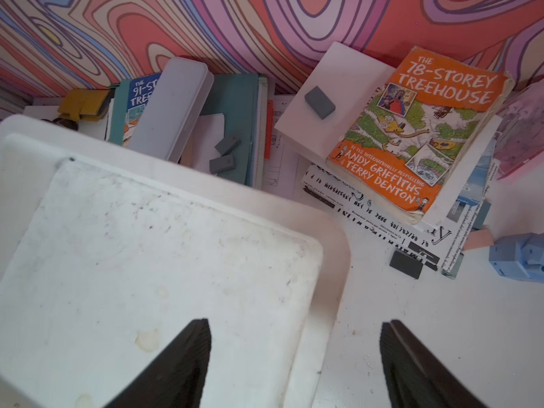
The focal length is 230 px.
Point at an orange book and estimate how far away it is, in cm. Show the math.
Position in the image: (423, 118)
Edges: (375, 92), (464, 153)
Span in pixels = √((464 - 375)² + (153 - 92)²) = 108 px
Real span ≈ 13.0 cm
Distance = focal length · real span / span in pixels = 230 · 13.0 / 108 = 27.7 cm
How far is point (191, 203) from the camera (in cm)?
17.8
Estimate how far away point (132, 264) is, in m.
0.174
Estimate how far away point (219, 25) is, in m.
0.371
